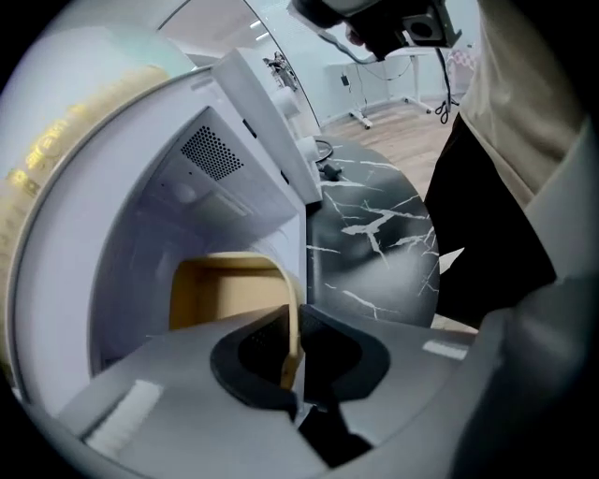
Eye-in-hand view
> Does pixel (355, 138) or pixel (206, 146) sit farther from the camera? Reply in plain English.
Of pixel (355, 138) and pixel (206, 146), the more distant from the viewpoint is pixel (355, 138).
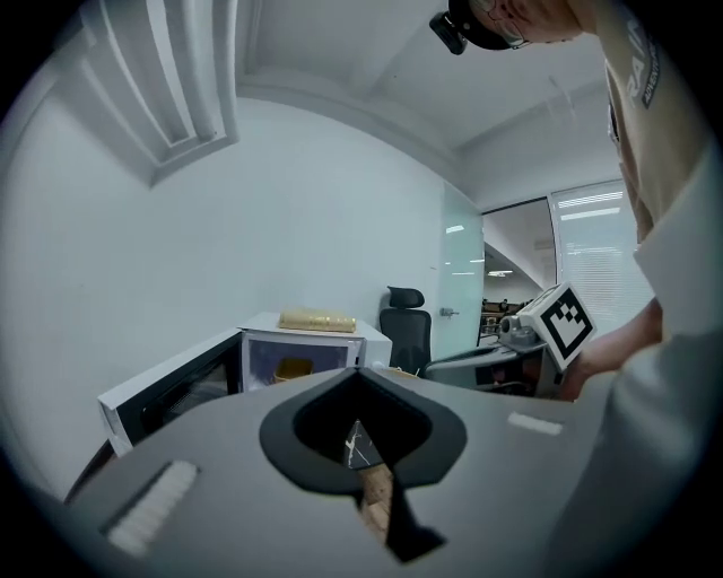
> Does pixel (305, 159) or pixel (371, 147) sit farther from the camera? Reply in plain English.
Of pixel (305, 159) and pixel (371, 147), the more distant from the viewpoint is pixel (371, 147).
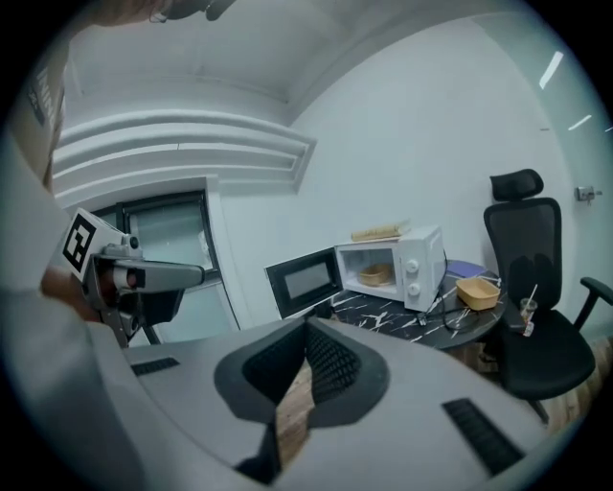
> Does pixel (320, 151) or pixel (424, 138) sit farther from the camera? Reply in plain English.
Of pixel (320, 151) and pixel (424, 138), the more distant from the viewpoint is pixel (320, 151).
